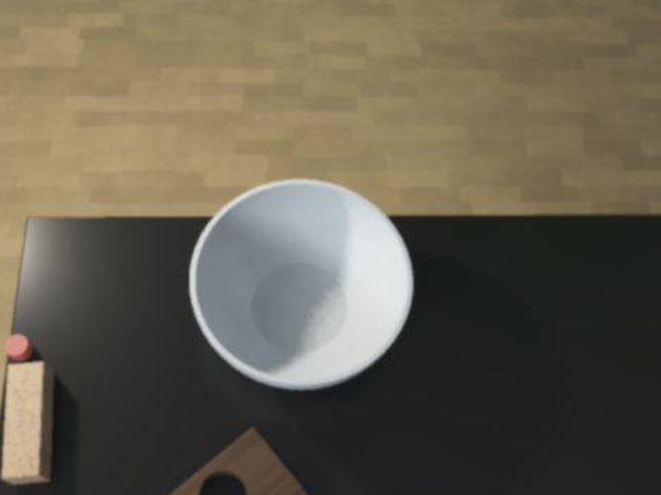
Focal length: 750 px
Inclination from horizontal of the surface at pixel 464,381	0 deg
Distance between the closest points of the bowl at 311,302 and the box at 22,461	11.7 cm
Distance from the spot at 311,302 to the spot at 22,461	23.8 cm
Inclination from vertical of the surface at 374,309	45 deg
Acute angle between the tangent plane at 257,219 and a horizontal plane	62 deg
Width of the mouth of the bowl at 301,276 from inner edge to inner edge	15.3 cm
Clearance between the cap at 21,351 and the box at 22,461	1.1 cm
